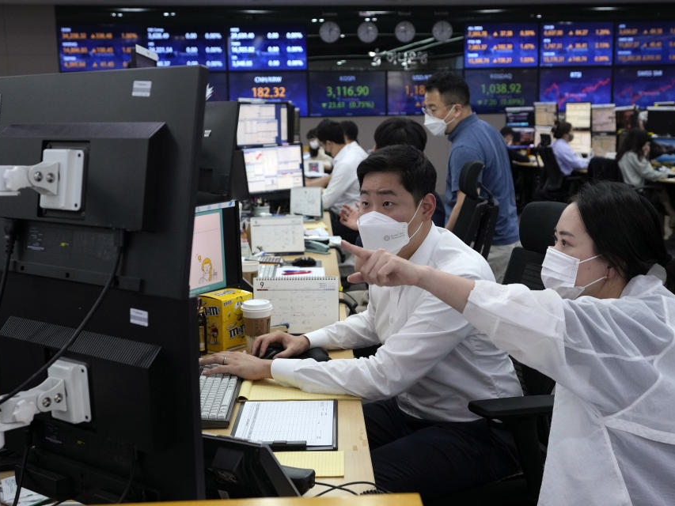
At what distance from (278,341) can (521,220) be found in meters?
0.81

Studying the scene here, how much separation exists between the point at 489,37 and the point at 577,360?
9.49 m

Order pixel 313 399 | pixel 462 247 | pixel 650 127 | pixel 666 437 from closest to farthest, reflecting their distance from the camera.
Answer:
pixel 666 437, pixel 313 399, pixel 462 247, pixel 650 127

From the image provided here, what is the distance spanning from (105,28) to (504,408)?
363 inches

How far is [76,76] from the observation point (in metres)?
0.95

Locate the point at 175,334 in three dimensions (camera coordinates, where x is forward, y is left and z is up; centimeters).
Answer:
(82, 20, -10)

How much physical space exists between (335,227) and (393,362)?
3490 mm

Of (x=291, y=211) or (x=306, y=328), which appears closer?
(x=306, y=328)

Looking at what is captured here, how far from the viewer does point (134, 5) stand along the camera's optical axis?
365 inches

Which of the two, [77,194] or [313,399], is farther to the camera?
[313,399]

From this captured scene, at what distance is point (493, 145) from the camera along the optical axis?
3.54 meters

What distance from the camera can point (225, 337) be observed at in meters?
1.90

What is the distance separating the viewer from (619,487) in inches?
46.2

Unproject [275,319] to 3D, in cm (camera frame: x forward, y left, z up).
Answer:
(209, 19, -20)

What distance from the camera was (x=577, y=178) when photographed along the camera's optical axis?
8.16 m

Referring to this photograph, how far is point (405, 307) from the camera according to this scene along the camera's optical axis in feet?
5.91

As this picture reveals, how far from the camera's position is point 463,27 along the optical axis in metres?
9.86

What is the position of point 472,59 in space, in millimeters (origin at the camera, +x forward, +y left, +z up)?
(9846, -1980, 2831)

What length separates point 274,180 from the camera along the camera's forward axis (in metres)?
4.56

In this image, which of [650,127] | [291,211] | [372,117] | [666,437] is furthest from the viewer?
[372,117]

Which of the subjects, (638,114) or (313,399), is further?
(638,114)

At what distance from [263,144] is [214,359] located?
119 inches

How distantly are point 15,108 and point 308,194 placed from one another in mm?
3421
